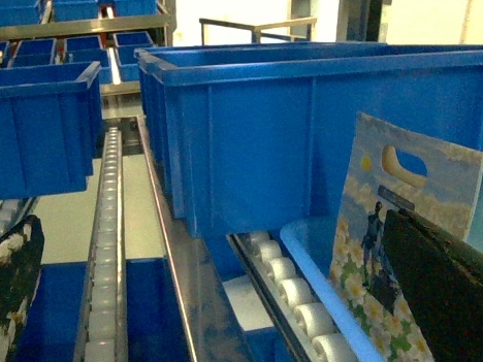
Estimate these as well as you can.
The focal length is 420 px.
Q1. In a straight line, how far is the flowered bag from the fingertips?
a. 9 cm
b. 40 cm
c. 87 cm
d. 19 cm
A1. d

